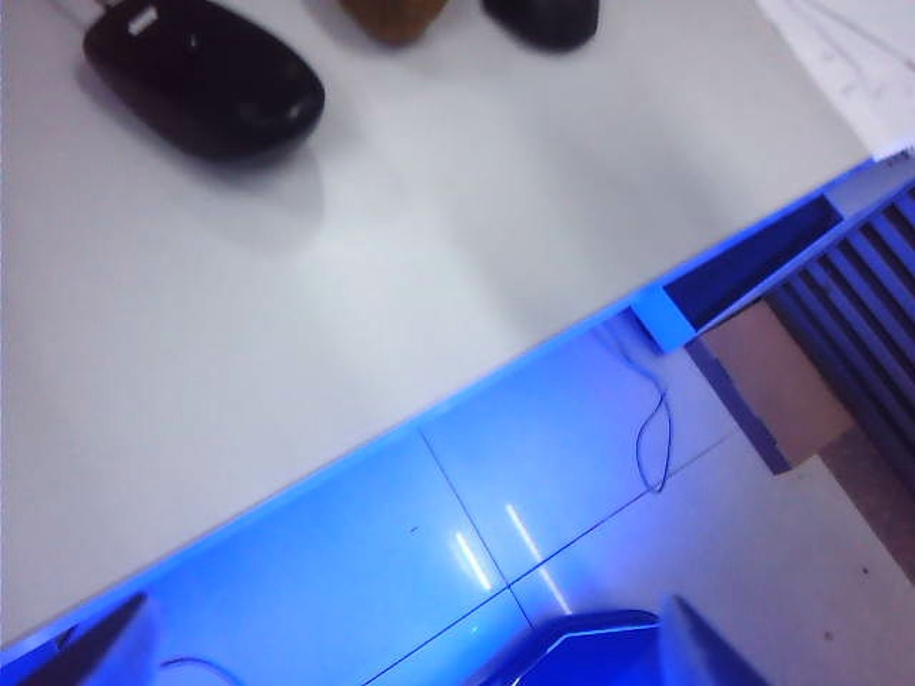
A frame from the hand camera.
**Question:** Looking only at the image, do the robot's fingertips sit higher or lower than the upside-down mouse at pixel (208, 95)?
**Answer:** lower

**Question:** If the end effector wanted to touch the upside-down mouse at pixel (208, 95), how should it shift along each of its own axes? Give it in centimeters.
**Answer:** left: 9.7 / up: 4.0 / forward: 21.0

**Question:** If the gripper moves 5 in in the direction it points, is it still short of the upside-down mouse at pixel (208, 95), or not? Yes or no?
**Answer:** yes

